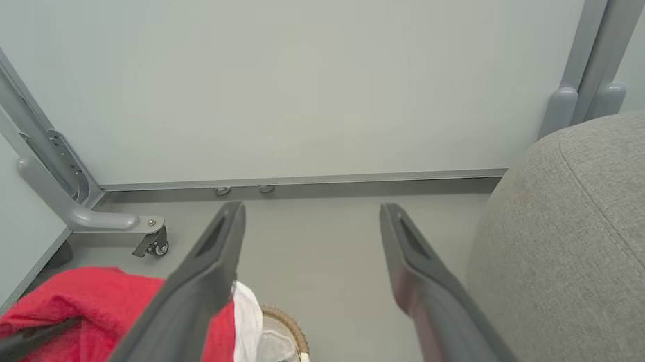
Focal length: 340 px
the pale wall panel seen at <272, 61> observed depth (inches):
21.3
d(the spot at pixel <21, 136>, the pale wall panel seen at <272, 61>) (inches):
20.7
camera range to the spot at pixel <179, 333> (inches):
2.6
